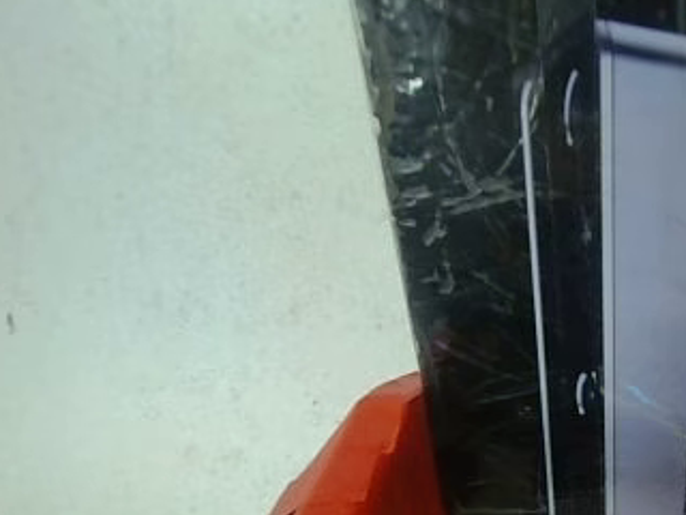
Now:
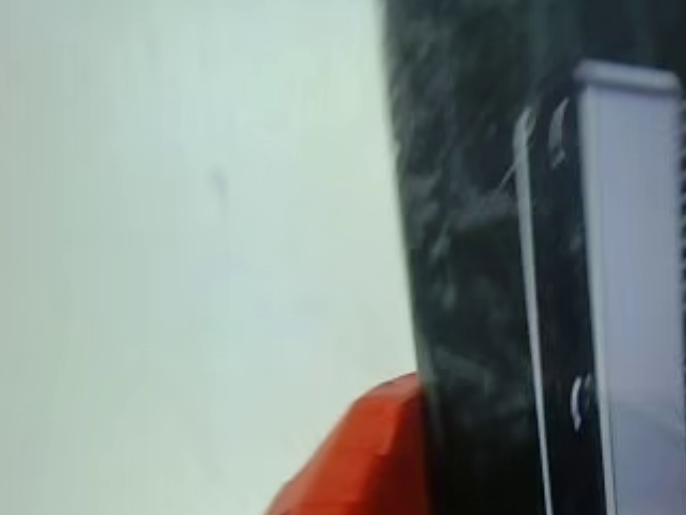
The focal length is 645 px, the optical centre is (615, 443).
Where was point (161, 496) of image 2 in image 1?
[103, 85]
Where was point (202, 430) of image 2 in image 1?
[157, 14]
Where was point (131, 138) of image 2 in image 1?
out of view
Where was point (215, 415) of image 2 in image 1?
out of view
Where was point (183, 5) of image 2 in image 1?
out of view
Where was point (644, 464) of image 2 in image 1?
moved
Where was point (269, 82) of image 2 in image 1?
out of view
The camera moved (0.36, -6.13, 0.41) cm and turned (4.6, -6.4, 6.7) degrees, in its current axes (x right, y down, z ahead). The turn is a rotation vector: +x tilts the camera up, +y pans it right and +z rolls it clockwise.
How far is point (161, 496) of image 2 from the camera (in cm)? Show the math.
Same point in image 1: (103, 85)
Lens distortion: too large to triangulate
Depth by eye ≈ 14.0 cm
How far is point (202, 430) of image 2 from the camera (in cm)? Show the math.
Same point in image 1: (157, 14)
Lens distortion: too large to triangulate
Depth by eye ≈ 13.8 cm
